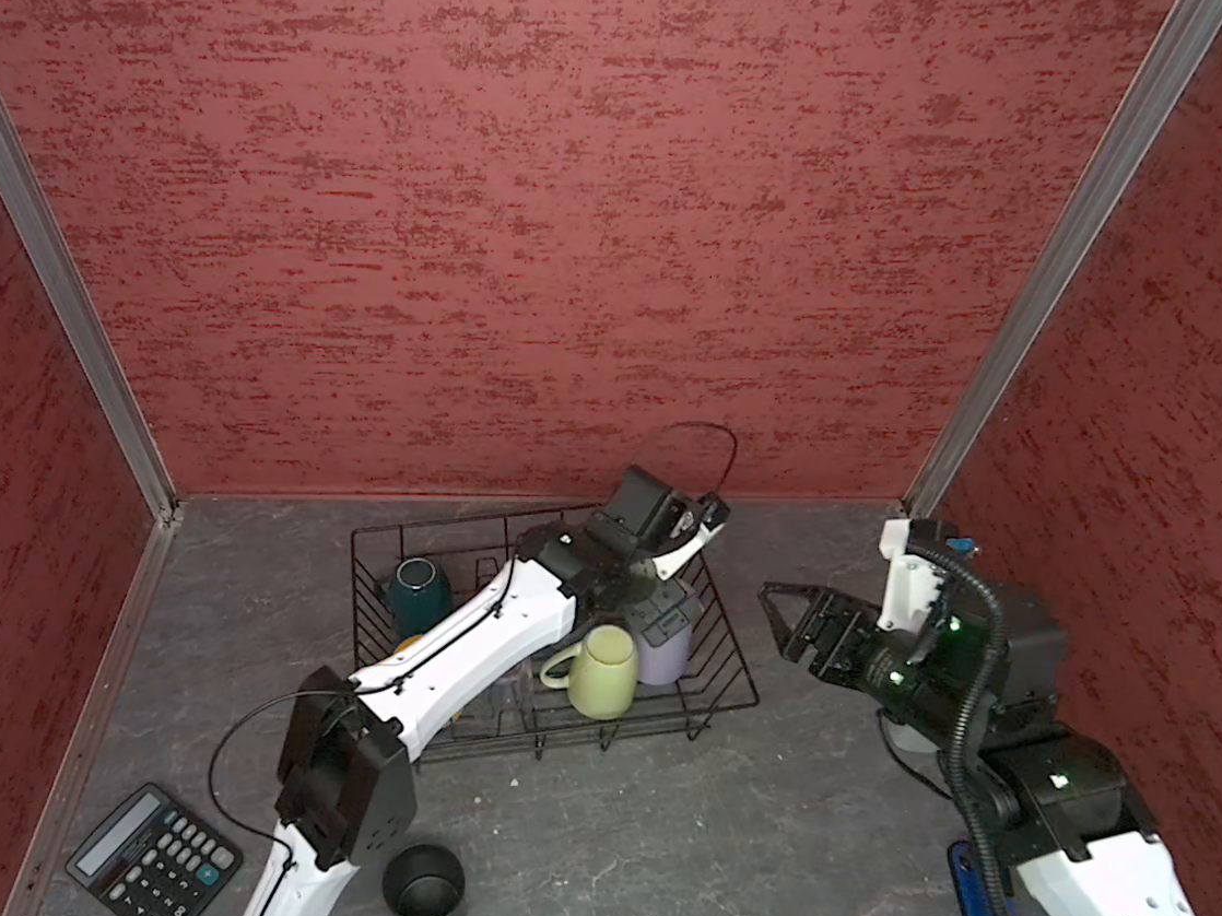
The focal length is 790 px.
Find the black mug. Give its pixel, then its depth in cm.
(424, 884), 85.2 cm
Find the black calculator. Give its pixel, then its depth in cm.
(159, 865), 85.3 cm
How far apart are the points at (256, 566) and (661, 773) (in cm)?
64.2
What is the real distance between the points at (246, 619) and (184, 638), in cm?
8.4
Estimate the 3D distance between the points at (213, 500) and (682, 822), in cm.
84.0
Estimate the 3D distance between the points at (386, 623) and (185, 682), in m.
0.270
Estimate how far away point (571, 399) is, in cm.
112.4
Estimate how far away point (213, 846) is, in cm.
86.7
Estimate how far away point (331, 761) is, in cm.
57.3
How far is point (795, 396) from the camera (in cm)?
112.4
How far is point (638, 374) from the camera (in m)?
1.091
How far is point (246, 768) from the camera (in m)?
0.950
